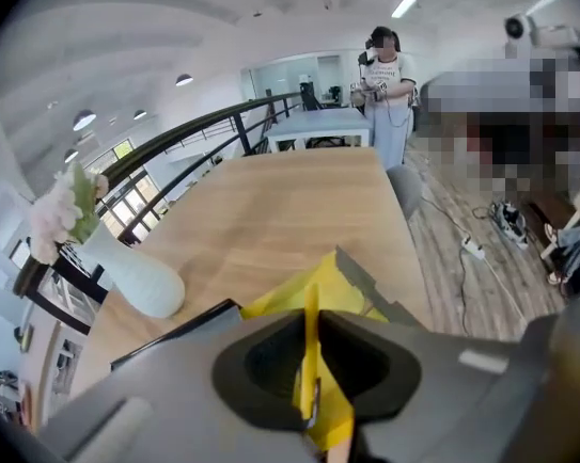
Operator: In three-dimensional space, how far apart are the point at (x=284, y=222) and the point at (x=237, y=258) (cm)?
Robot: I get 13.6 cm.
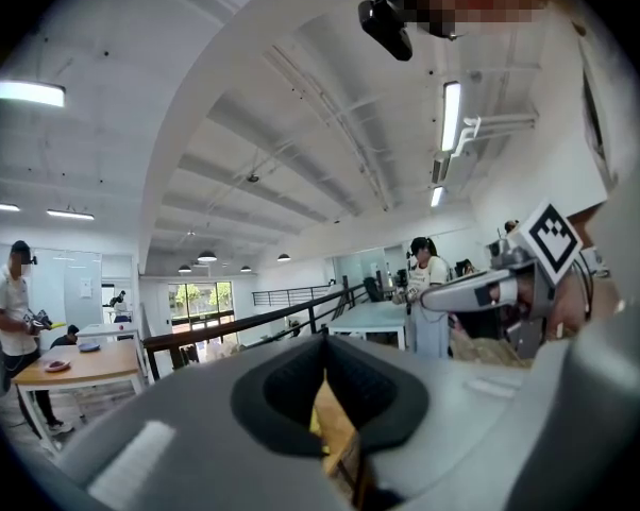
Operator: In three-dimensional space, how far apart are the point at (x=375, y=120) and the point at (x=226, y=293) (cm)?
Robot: I get 782.1 cm.
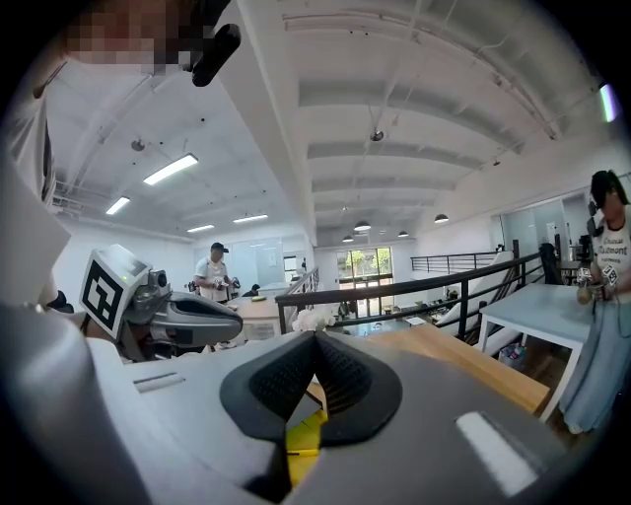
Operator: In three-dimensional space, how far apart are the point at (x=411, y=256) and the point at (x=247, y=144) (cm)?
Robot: I get 776.2 cm.
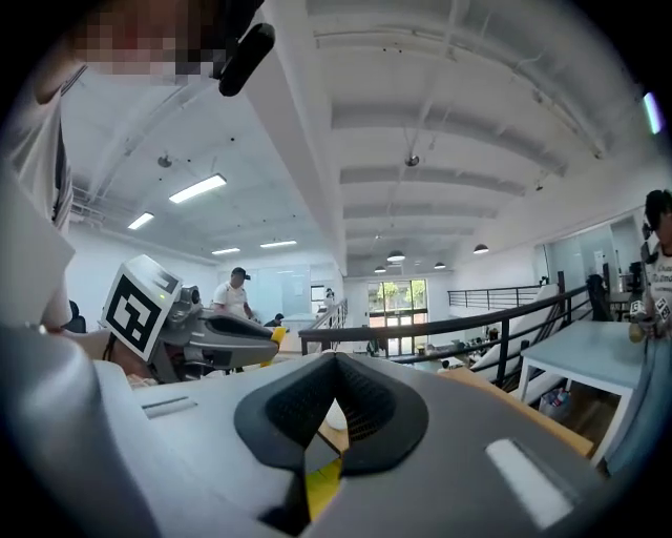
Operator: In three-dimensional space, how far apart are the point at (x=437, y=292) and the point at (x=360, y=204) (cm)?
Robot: I get 520.8 cm.
